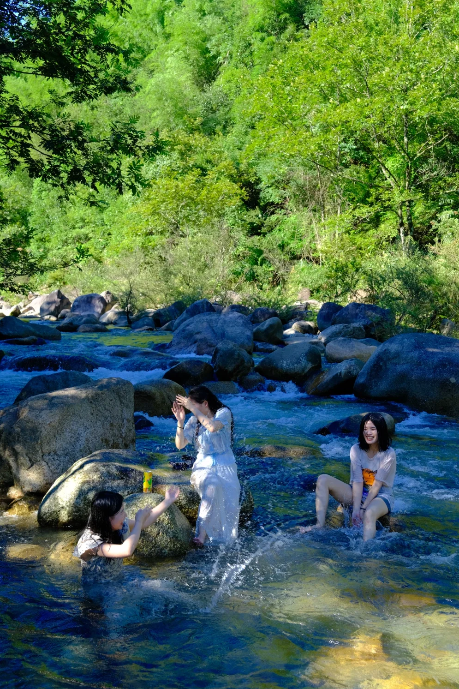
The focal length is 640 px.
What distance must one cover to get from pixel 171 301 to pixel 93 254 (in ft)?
38.1

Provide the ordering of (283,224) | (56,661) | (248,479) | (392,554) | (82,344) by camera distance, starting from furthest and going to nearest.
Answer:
(283,224), (82,344), (248,479), (392,554), (56,661)

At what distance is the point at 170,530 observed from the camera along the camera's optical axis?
204 inches

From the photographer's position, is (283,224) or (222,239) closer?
(222,239)

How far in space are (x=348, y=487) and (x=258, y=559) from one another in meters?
1.23

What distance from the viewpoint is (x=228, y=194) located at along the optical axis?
2852 centimetres

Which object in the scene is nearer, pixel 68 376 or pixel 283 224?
pixel 68 376

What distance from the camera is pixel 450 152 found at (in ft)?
76.6

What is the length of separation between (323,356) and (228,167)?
59.6 feet

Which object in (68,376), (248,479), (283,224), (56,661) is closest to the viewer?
(56,661)

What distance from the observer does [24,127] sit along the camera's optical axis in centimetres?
722

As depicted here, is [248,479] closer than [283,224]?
Yes

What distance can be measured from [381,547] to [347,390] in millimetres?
6603

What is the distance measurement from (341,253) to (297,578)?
18.4 m

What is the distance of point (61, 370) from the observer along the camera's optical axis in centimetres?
1362

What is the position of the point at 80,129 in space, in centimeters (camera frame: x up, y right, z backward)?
(256, -177, -752)

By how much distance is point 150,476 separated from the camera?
493 cm

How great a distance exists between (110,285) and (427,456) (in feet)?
69.8

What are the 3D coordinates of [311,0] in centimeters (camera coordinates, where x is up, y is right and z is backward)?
(2011, 478, -3687)

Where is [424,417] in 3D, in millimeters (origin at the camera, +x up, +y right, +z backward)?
(-1167, 3128, -10219)

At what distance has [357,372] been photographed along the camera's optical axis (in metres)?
12.0

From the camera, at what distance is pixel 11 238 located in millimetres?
7666

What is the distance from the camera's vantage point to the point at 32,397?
22.1ft
